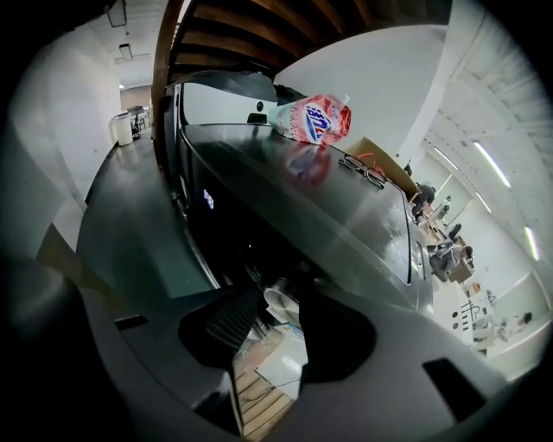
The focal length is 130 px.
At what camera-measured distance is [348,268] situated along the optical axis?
0.101 metres

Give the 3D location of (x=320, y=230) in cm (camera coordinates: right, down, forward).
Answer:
(4.3, 1.0, 12.4)

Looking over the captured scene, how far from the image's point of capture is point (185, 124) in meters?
0.485

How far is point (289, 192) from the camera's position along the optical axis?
0.516 feet

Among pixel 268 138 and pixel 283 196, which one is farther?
pixel 268 138

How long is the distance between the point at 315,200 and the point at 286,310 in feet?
0.444

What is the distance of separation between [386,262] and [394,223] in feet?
0.365

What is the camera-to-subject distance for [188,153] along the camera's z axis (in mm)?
207

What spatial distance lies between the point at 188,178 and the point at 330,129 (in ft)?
1.445

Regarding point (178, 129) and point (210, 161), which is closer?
point (210, 161)

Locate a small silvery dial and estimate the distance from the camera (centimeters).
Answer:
(281, 305), 12.8 centimeters

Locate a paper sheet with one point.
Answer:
(281,363)

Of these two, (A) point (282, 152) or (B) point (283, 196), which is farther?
(A) point (282, 152)

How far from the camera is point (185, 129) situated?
0.882ft

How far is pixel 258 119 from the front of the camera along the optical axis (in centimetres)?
58.7

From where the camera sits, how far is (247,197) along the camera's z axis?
0.135 metres

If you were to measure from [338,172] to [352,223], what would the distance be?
0.171 metres

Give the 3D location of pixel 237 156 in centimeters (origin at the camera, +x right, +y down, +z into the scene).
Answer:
(-6.5, -10.6, 19.6)

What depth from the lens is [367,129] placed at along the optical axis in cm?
71.0
